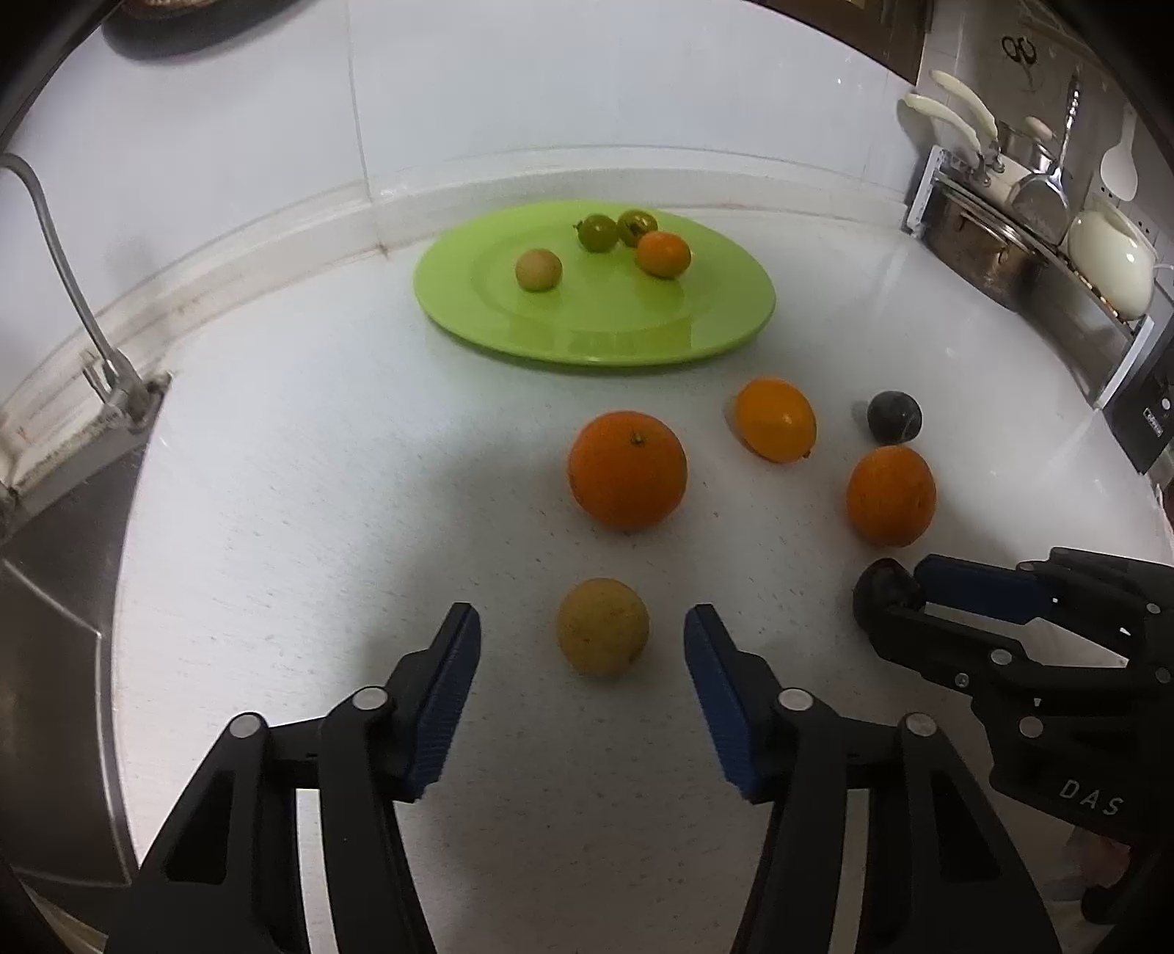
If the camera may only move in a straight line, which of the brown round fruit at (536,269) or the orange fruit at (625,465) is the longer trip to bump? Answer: the brown round fruit
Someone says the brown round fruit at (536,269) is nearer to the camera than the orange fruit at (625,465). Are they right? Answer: no
